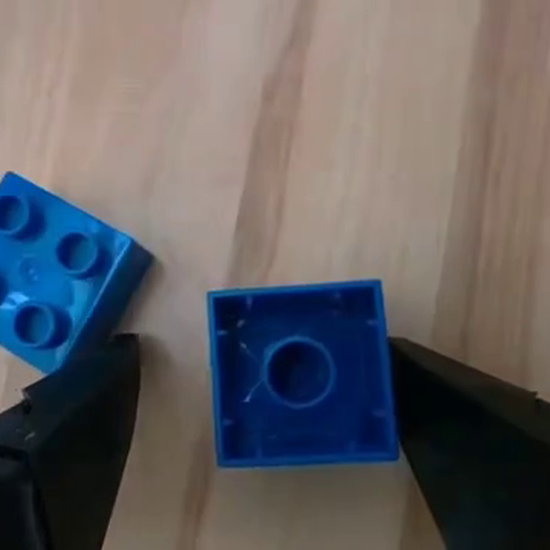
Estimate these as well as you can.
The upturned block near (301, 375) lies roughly 2.3 cm from the fingertips.
